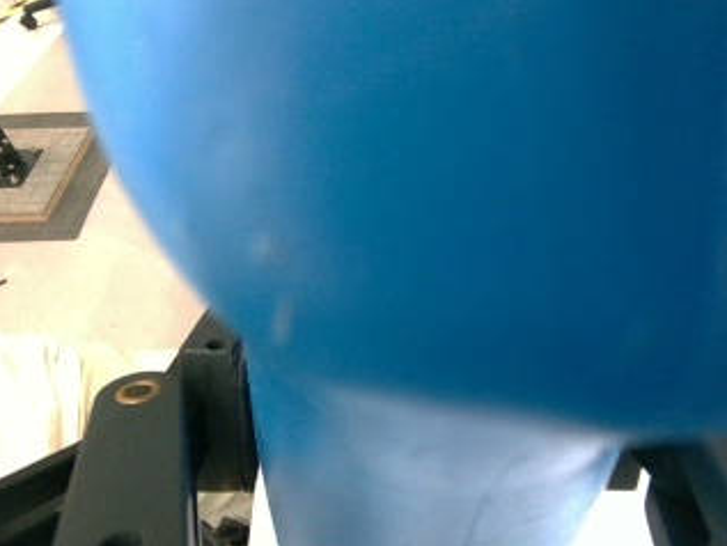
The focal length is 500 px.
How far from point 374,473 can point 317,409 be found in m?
0.012

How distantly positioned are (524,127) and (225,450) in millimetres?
65

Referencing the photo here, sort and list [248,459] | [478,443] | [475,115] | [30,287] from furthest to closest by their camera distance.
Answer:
[30,287]
[248,459]
[478,443]
[475,115]

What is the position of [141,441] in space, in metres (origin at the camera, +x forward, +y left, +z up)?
(0.060, 0.027, -0.021)

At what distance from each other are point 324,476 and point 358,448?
0.011 metres

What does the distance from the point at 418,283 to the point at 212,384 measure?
0.044 m

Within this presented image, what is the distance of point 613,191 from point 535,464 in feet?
0.124

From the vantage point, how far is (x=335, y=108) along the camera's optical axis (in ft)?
0.127

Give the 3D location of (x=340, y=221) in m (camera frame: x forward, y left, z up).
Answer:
(0.043, 0.002, 0.004)

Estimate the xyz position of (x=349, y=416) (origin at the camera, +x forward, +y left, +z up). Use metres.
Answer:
(0.059, 0.002, -0.017)

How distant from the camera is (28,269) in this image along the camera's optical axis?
36.2cm

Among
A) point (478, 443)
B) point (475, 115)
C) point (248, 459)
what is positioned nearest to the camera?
point (475, 115)

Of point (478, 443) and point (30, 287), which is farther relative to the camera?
point (30, 287)

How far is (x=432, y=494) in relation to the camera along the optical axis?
6.6cm

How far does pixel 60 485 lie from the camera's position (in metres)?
0.065

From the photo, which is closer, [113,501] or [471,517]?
[113,501]

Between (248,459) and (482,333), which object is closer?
(482,333)

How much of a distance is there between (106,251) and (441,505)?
1.209 feet

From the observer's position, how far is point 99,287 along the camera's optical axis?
1.140 ft

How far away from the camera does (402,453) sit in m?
0.061

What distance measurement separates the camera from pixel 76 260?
1.198 ft

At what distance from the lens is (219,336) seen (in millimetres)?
80

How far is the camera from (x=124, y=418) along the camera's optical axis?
0.209 ft
